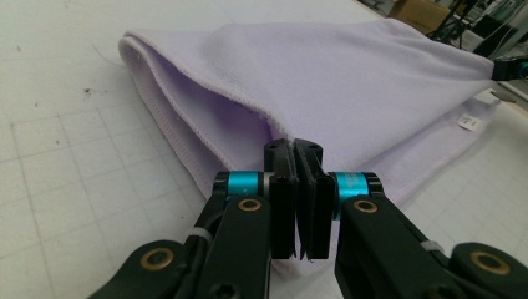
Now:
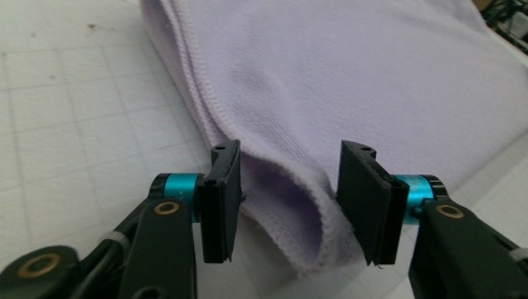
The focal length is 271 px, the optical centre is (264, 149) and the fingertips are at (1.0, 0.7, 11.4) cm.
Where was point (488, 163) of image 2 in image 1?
[441, 178]
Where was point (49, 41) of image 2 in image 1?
[51, 109]
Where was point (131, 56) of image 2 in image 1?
[124, 115]
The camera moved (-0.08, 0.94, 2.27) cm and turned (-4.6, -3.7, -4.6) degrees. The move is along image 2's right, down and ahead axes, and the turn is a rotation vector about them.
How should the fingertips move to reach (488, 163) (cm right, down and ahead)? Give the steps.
Same point in image 1: (441, 178)
Lens distortion: small
Without the rotation = (441, 178) rotated by (4.6, 3.7, 4.6) degrees = (463, 172)
Parallax in x = 463 - 488 = -25 px
Pixels from centre = 463 - 264 = 199 px
Depth = (focal length * move right - pixels from centre * move ahead) / parallax = (271 * (-0.08) - 199 * 2.27) / (-25) = (-21.68 - 451.73) / (-25) = -473.41 / (-25) = 18.9 cm
Right of the camera ~ 15.8 cm
Down from the camera ~ 1.0 cm
From the fingertips = (right, down, depth) - fingertips = (15.8, 1.0, 18.9) - (1.0, 0.7, 11.4) = (14.8, 0.3, 7.5) cm
Between the fingers? no
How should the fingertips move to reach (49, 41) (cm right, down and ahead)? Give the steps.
Same point in image 1: (51, 109)
Lens distortion: small
Without the rotation = (51, 109) rotated by (4.6, 3.7, 4.6) degrees = (79, 73)
Parallax in y = 73 - 41 = 32 px
Pixels from centre = 73 - 149 = -76 px
Depth = (focal length * move down - pixels from centre * move ahead) / parallax = (271 * 0.94 - (-76) * 2.27) / 32 = (254.74 - (-172.52)) / 32 = 427.26 / 32 = 13.4 cm
Right of the camera ~ -10.8 cm
Down from the camera ~ -5.4 cm
From the fingertips = (right, down, depth) - fingertips = (-10.8, -5.4, 13.4) - (1.0, 0.7, 11.4) = (-11.8, -6.1, 2.0) cm
Between the fingers? no
